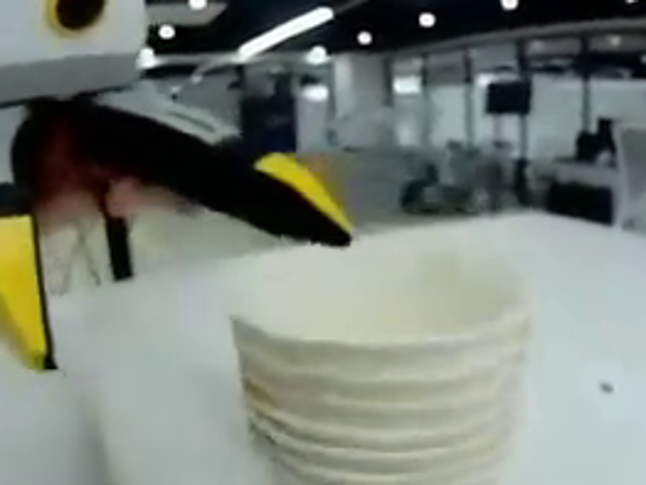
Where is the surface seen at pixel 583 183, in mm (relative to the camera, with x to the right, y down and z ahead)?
(2147, -567, 3989)

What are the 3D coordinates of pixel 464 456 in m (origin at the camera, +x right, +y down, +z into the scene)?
(0.030, 0.044, 0.100)

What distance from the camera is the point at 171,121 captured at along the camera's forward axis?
215mm

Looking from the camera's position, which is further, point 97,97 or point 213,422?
point 213,422

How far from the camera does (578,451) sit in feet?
0.75

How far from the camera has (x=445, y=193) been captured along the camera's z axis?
516.7 centimetres

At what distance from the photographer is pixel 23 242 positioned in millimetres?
153

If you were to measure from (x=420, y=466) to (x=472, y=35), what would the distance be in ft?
19.46

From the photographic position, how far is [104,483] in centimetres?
22.2

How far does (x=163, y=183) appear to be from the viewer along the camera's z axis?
0.708 feet

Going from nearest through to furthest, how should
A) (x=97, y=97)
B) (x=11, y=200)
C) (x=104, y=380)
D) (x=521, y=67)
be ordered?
(x=11, y=200)
(x=97, y=97)
(x=104, y=380)
(x=521, y=67)

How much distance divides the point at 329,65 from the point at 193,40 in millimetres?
1598

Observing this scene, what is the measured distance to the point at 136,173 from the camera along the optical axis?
216 mm

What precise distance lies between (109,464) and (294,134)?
5.69m

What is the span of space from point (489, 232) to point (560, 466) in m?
0.64

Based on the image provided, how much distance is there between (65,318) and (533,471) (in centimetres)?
46.2

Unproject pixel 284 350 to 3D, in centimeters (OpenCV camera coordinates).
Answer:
(-0.7, 2.1, 10.1)

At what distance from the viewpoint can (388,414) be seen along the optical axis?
9.6cm

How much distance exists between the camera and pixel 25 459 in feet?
0.79

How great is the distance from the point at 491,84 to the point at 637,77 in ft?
5.15

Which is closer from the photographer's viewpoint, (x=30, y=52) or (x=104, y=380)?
(x=30, y=52)

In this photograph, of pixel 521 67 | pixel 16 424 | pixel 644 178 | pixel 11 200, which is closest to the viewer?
pixel 11 200

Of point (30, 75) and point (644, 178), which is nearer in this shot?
point (30, 75)
